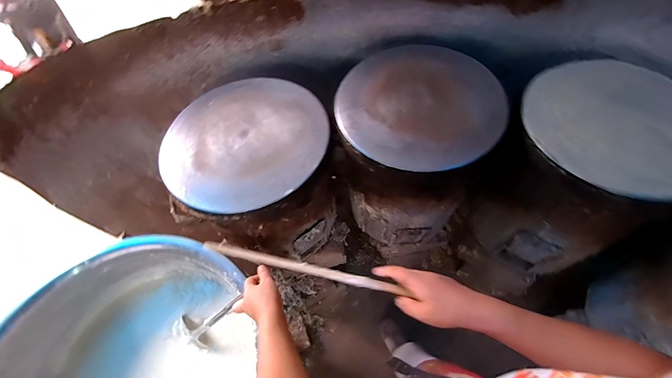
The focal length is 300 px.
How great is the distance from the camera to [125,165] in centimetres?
92.9

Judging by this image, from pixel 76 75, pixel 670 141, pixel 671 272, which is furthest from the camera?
pixel 76 75

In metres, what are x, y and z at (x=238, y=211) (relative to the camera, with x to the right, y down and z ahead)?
(-0.193, 0.045, 0.598)

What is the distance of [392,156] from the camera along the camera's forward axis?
61.8cm

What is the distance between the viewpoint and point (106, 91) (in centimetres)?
82.0

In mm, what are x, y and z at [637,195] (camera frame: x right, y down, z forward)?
(547, 12, 531)

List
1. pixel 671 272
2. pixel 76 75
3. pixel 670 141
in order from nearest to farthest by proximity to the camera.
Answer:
pixel 670 141, pixel 671 272, pixel 76 75

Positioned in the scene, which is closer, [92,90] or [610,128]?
[610,128]

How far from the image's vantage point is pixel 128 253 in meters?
0.689

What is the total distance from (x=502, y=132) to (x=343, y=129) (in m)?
0.337

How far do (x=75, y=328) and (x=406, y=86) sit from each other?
3.010ft

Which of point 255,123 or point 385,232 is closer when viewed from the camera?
point 255,123

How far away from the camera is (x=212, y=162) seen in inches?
25.46

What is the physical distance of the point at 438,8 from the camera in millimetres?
784

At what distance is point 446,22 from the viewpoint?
32.02 inches

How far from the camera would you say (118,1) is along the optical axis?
2.115 m

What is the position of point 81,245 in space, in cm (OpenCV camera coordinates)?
(-153.4, 34.4, 183.4)

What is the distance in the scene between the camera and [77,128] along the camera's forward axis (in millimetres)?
808

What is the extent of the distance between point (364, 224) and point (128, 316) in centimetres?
68.8

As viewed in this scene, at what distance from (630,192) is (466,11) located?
569mm

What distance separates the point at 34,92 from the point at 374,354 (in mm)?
1338

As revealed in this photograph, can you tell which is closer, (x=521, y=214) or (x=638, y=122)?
(x=638, y=122)

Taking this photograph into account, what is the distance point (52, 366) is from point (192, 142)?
578mm
